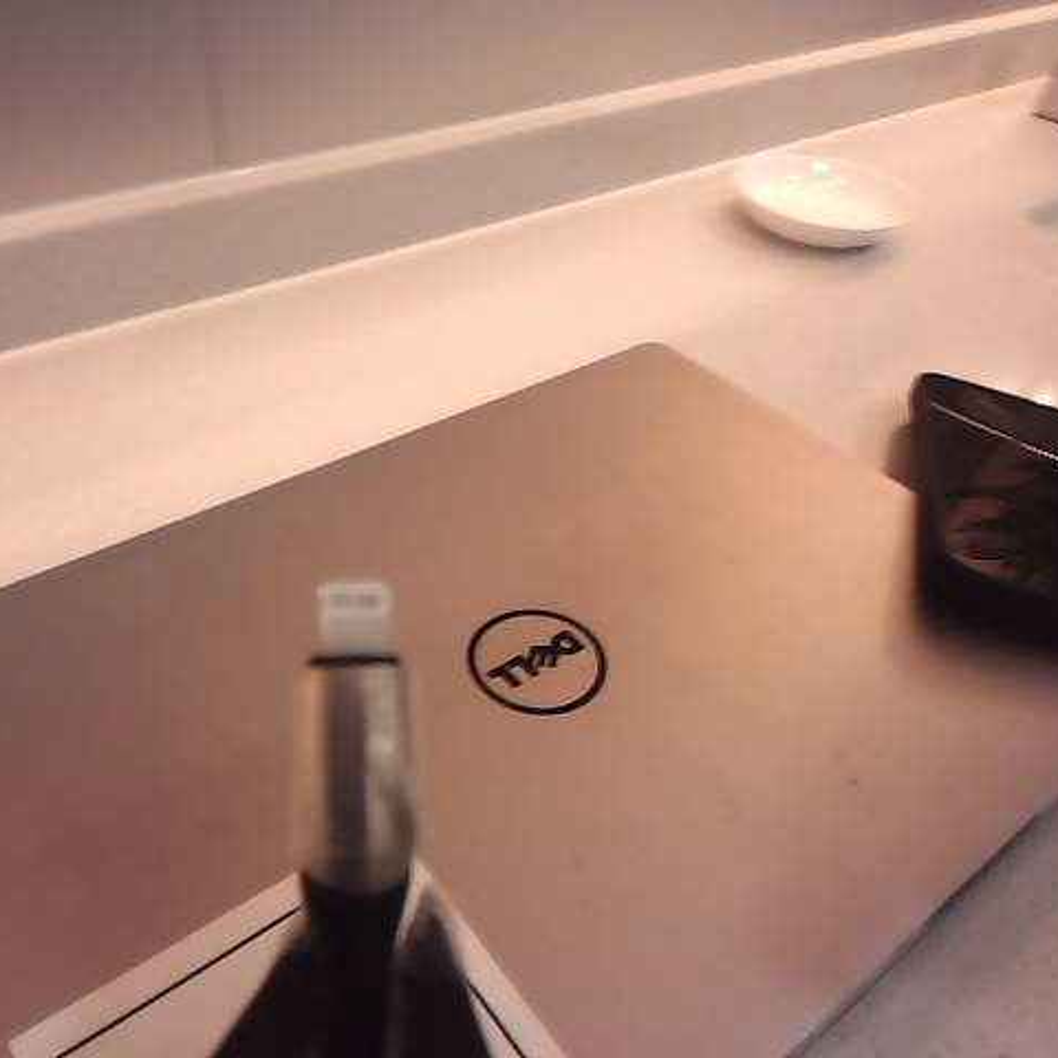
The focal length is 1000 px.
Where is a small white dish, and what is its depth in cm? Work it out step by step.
Location: (821, 197)
Edges: (739, 193), (903, 209)
Apparent span = √((903 - 739)² + (209 - 193)²) = 165 px
Physical span ≈ 9.7 cm
Distance from the camera = focal length · physical span / apparent span = 1000 · 9.7 / 165 = 58.8 cm
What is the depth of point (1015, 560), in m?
0.32
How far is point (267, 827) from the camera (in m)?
0.24
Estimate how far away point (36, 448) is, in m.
0.38
